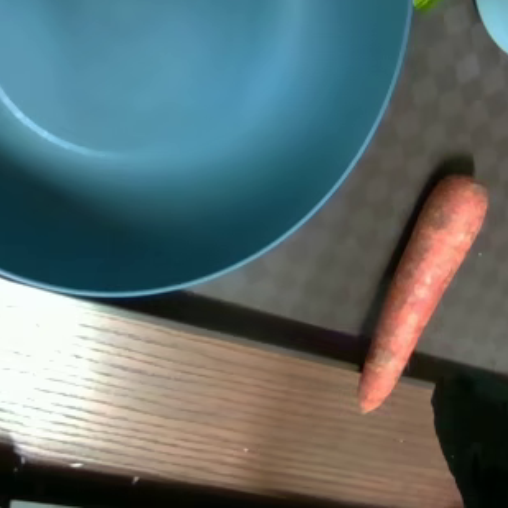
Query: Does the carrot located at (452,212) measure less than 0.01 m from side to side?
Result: nope
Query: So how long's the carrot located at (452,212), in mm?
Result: 134 mm
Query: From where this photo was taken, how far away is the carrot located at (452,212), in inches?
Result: 10.2 in
